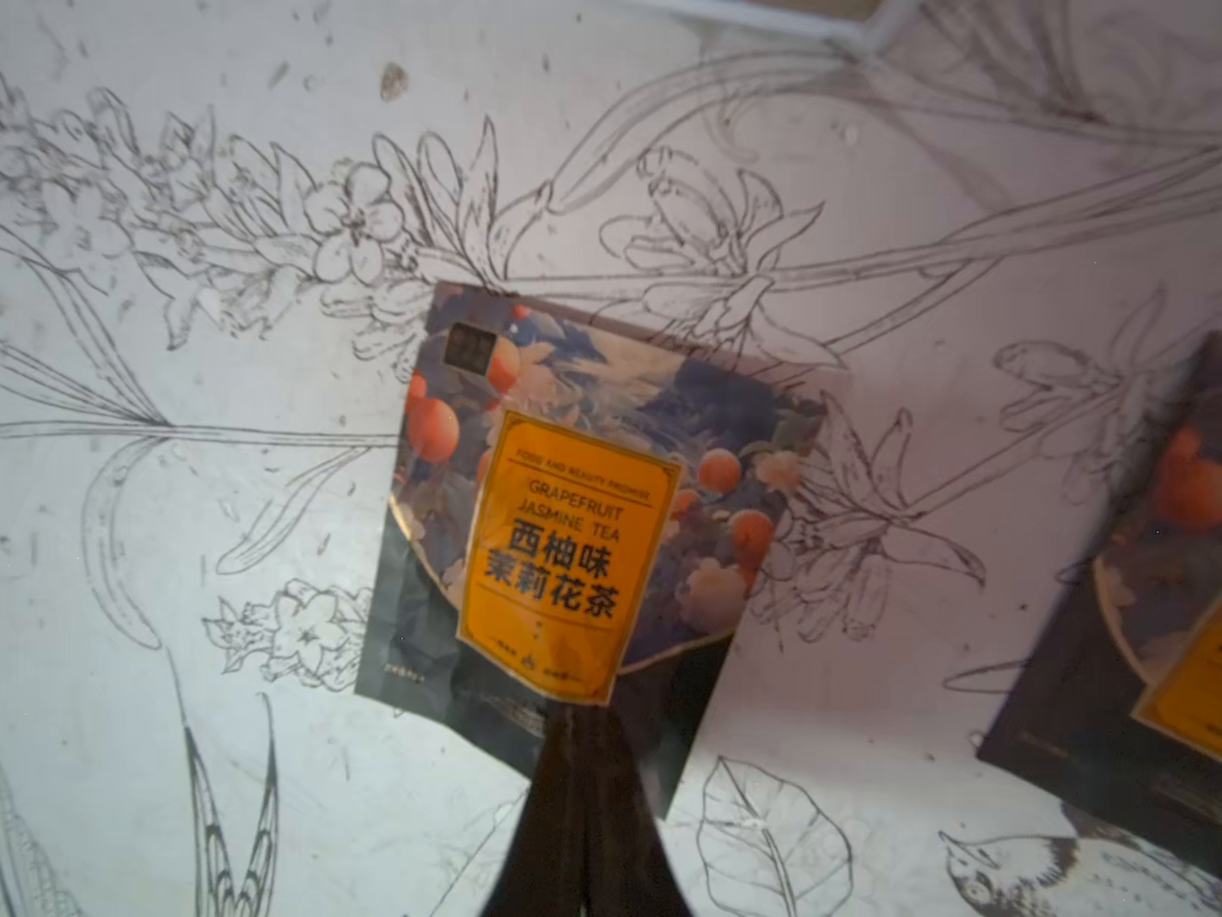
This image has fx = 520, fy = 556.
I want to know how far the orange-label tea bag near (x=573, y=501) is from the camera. about 10.4 centimetres
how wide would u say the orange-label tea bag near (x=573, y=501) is about 3.8 centimetres
